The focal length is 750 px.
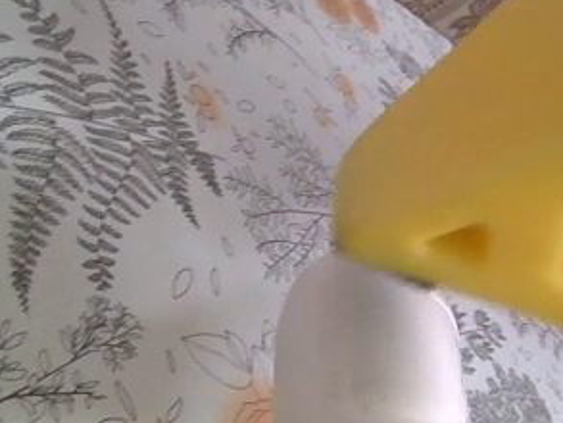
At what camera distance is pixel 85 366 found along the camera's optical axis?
0.570 feet

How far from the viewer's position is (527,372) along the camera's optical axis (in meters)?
0.381

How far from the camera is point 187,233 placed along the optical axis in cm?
22.1

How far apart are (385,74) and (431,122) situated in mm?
354

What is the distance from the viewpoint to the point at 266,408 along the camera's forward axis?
0.700 feet

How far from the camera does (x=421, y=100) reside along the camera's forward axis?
0.072m

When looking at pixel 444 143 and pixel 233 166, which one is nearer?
pixel 444 143

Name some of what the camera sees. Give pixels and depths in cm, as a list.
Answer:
- white charging case (369, 402): 7.3 cm

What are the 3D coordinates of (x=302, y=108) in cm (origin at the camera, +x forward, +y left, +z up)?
(31.5, -0.9, 4.3)

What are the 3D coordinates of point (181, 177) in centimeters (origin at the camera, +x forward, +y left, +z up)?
(23.1, 3.0, 1.0)

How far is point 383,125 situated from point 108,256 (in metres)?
0.132

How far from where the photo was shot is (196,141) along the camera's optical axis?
0.246 meters

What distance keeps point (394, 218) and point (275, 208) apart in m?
0.200

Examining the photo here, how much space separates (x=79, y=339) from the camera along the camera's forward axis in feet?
0.576

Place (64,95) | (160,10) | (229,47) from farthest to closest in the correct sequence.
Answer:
(229,47), (160,10), (64,95)

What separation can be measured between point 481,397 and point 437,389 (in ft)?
0.874

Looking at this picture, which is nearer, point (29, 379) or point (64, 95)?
point (29, 379)

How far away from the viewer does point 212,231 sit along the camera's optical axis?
0.231 m
